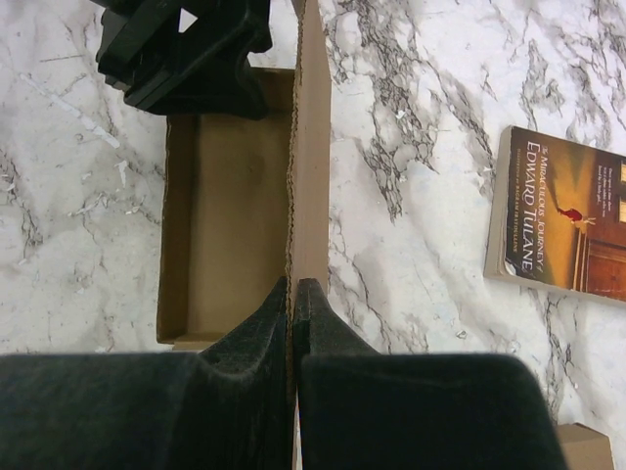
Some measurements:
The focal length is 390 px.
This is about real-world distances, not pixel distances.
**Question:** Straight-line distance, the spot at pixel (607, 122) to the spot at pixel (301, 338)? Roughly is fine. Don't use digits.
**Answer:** forty centimetres

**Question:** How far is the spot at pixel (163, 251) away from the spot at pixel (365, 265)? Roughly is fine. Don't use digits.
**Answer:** fifteen centimetres

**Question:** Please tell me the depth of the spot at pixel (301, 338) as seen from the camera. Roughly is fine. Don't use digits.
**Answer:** nine centimetres

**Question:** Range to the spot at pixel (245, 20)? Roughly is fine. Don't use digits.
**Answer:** fourteen centimetres

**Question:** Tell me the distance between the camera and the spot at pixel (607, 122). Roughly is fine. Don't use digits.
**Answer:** thirty-five centimetres

